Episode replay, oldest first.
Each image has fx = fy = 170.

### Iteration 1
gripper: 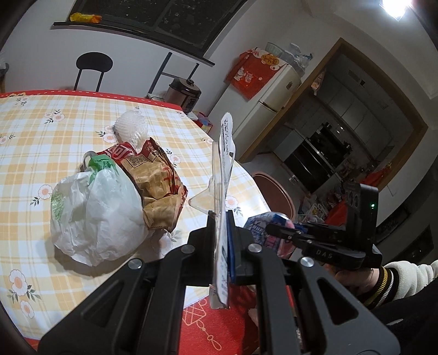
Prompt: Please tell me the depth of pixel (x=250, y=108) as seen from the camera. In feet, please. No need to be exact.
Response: 5 feet

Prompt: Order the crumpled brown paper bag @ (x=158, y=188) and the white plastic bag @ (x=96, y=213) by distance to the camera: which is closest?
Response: The white plastic bag


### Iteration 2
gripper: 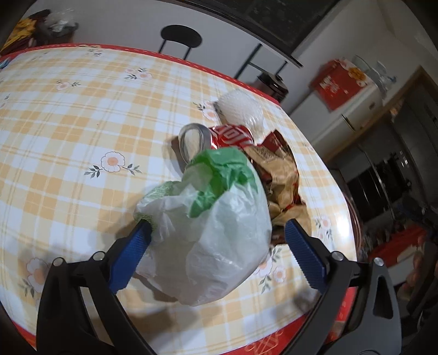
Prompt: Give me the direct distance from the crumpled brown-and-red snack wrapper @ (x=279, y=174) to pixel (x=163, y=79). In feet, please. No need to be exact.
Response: 1 foot

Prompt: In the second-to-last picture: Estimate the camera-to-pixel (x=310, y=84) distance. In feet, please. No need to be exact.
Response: 5 feet

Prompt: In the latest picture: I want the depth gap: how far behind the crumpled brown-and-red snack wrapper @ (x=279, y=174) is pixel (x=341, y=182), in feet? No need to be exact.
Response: 8 feet

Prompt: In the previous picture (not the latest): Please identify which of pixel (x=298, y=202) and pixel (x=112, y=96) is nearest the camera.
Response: Pixel (x=112, y=96)

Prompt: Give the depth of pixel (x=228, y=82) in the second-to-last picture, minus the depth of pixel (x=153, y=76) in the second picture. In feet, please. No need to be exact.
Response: 5 feet

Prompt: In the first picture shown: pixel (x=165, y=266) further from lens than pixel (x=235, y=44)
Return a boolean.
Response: False

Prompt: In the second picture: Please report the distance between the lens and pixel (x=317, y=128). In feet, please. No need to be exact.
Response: 5 feet

